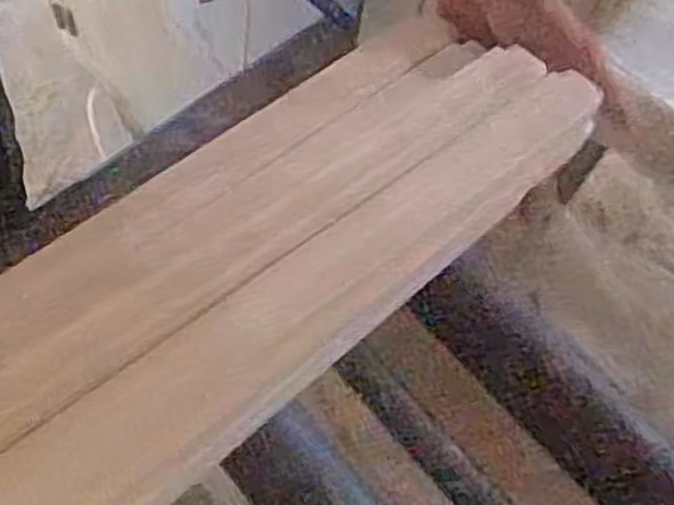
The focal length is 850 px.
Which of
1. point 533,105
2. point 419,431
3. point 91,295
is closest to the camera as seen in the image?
point 91,295

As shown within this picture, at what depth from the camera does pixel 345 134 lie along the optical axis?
44.0cm

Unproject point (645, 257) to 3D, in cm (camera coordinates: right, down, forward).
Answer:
(46.6, 0.2, 138.9)

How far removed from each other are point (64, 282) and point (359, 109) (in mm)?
178

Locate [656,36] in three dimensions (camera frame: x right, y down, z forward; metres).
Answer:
(0.216, -0.150, 0.606)

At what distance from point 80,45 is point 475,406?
38.07 inches

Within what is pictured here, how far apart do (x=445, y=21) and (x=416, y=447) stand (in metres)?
0.248

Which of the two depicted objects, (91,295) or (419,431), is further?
(419,431)

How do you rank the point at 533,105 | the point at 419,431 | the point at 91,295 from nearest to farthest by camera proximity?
the point at 91,295 → the point at 533,105 → the point at 419,431

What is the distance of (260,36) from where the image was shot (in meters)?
0.815

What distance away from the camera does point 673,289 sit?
1.336 m

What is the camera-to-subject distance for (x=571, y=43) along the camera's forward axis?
1.567 feet

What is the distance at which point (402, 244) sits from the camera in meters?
0.414

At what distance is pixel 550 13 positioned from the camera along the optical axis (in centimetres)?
48.1

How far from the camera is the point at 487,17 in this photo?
48.7cm

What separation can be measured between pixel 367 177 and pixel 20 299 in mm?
178

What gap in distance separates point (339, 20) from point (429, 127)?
0.291 metres

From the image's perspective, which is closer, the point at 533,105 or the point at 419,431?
the point at 533,105

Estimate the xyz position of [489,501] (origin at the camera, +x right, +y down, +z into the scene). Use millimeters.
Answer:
(81, 137, 502)

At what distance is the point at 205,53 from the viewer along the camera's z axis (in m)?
0.937

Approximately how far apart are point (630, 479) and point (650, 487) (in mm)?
11

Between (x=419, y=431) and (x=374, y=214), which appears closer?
(x=374, y=214)

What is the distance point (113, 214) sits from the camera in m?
0.419
